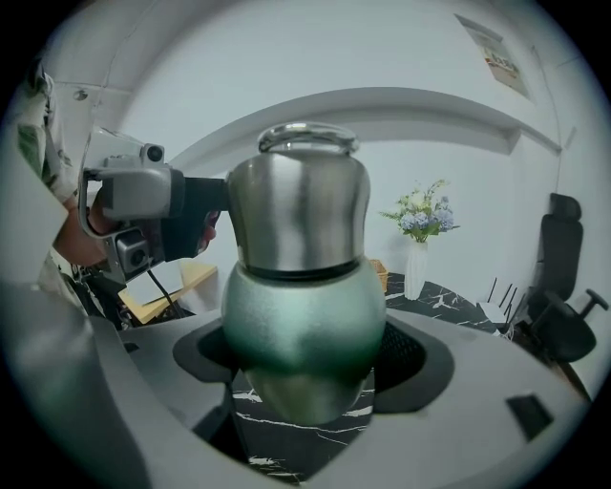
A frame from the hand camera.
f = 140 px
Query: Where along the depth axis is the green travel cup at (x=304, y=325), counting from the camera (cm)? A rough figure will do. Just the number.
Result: 5
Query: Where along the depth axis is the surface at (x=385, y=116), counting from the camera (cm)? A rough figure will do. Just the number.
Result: 50
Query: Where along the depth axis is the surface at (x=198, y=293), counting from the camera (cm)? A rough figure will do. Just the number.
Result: 117
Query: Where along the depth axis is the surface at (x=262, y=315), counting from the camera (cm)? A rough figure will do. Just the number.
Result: 6
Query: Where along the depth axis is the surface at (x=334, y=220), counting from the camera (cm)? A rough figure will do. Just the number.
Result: 6
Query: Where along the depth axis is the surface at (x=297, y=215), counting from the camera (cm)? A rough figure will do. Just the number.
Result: 6
